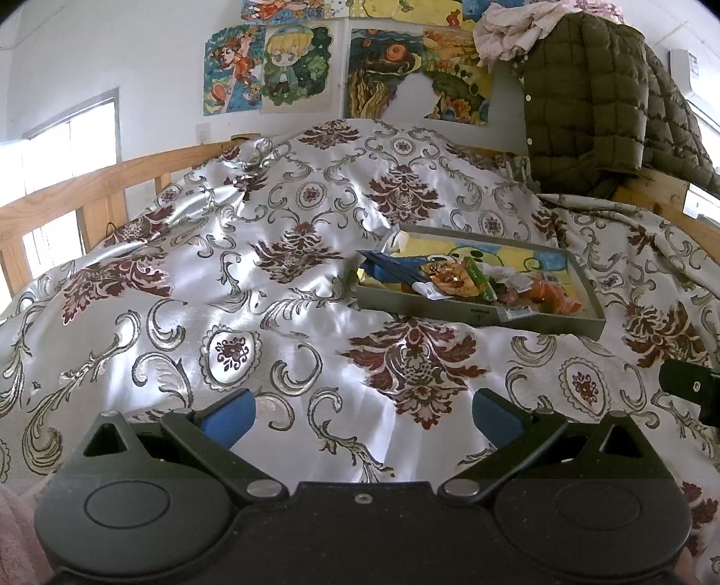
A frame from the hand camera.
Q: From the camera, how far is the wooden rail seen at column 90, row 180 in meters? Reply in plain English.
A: The camera sees the wooden rail seen at column 90, row 180 at a depth of 0.399 meters.
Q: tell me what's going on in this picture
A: an open gripper faces a shiny patterned cover with a shallow box of colourful packets on it, with bright pictures on the wall and a quilted jacket hanging behind.
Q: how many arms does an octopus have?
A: eight arms
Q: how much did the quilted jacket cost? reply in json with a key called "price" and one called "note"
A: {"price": null, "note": "can't tell the price from a photo"}
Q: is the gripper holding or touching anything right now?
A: no, its jaws are open and there's nothing between them.
